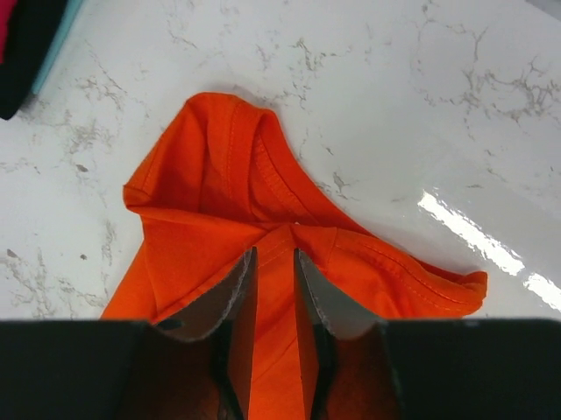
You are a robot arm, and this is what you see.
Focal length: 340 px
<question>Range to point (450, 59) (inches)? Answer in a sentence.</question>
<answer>In camera coordinates, point (450, 59) has a depth of 8.1 inches.</answer>
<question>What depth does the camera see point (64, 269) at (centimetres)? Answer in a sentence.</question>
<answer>The camera sees point (64, 269) at a depth of 31.9 centimetres.</answer>
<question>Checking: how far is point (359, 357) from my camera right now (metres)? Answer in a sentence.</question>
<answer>From where the picture was taken, point (359, 357) is about 0.046 metres away.</answer>
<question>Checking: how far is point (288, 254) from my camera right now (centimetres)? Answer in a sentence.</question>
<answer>The range from the camera to point (288, 254) is 22.6 centimetres.</answer>
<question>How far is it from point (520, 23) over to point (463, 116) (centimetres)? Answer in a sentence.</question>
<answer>The straight-line distance between point (520, 23) and point (463, 116) is 5.8 centimetres.</answer>
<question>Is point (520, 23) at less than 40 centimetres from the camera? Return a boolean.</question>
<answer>True</answer>
